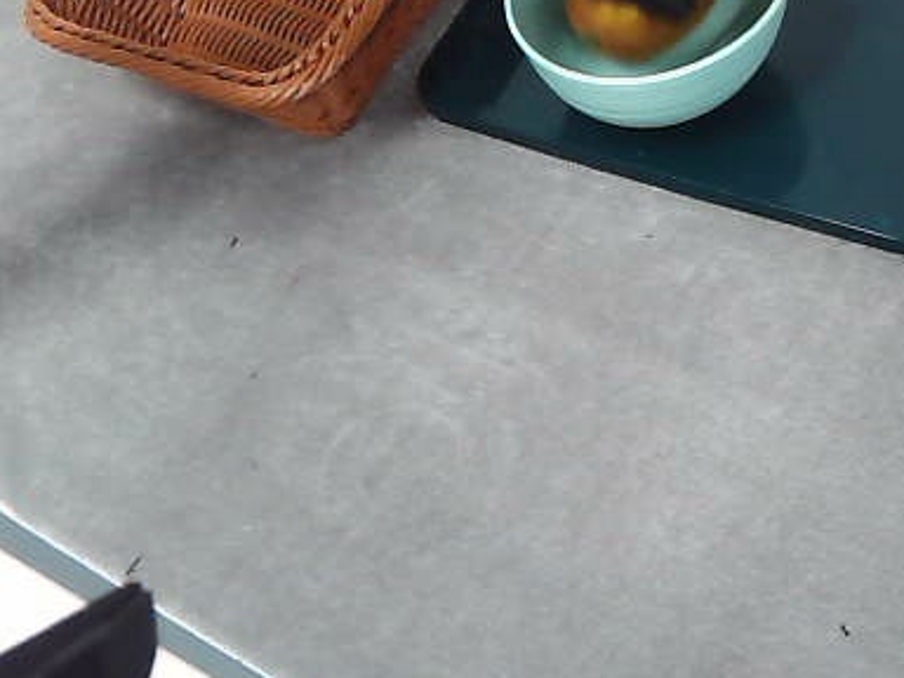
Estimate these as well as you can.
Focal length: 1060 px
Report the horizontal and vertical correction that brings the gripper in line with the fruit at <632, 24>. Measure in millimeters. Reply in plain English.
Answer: The move is 36 mm right and 43 mm up.
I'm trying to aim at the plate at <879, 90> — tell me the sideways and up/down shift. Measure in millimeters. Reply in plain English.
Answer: 141 mm right and 15 mm up to line up with the plate at <879, 90>.
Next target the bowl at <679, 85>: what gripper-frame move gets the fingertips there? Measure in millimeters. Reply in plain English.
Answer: Looks like 53 mm right, 22 mm up and 321 mm forward.
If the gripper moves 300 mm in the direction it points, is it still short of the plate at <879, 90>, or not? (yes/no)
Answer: Yes
